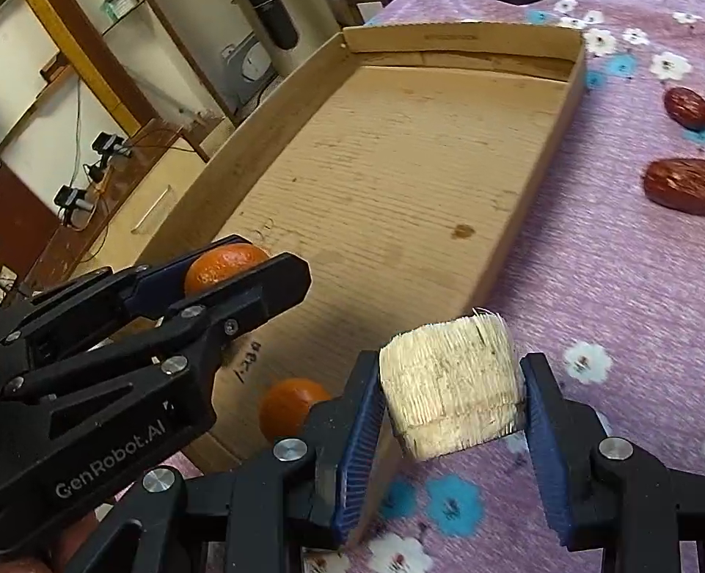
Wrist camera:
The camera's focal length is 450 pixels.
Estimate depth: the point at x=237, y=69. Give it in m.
Around 2.011 metres.
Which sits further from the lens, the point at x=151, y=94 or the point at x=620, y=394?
The point at x=151, y=94 is further.
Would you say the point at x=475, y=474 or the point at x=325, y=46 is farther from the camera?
The point at x=325, y=46 is more distant.
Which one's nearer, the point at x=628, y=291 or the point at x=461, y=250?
The point at x=628, y=291 is the nearer one.
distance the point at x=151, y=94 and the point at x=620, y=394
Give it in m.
Around 2.151 metres, point to point.
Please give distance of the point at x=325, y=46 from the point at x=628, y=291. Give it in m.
0.290 metres or so.
